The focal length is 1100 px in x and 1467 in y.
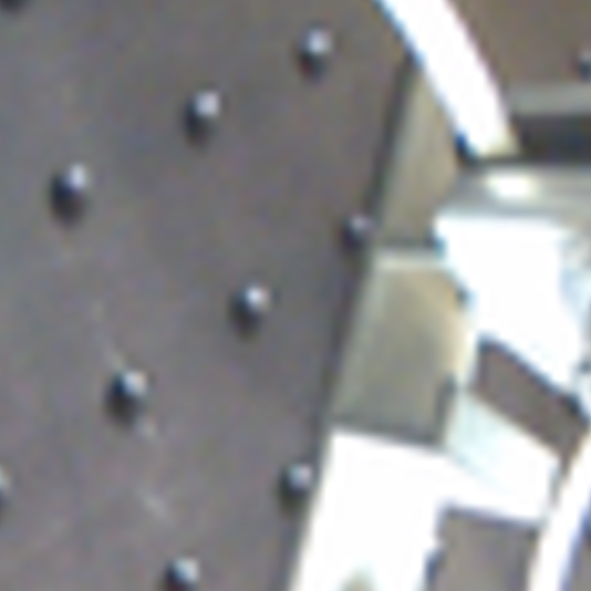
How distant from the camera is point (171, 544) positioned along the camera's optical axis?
168 millimetres

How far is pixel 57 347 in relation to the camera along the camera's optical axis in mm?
155

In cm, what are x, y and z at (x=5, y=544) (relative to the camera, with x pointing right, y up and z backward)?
(-4.1, -2.7, -15.1)

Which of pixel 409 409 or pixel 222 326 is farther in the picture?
pixel 409 409

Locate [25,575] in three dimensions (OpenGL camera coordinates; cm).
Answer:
(-3.8, -3.0, -15.3)

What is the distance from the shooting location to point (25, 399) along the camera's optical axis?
15.2cm

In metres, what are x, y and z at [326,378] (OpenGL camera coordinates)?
(0.005, -0.011, -0.187)

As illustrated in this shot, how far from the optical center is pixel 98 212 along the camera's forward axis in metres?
0.159

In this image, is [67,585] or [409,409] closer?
[67,585]

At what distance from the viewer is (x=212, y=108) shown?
0.564ft

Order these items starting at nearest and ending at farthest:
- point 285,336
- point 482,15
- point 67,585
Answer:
1. point 67,585
2. point 285,336
3. point 482,15

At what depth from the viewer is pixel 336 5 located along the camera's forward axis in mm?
187

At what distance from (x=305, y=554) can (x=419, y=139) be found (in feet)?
0.191

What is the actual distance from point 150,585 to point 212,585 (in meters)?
0.012

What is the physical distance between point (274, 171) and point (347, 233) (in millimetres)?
20

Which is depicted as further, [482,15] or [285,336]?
[482,15]

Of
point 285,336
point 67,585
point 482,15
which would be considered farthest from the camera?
point 482,15

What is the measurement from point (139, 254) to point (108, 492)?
0.089 feet

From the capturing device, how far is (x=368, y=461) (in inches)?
7.43

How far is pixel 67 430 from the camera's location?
0.157 m

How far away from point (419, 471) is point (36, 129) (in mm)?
78

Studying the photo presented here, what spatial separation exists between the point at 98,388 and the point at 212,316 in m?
0.022

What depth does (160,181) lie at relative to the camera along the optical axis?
0.165 metres
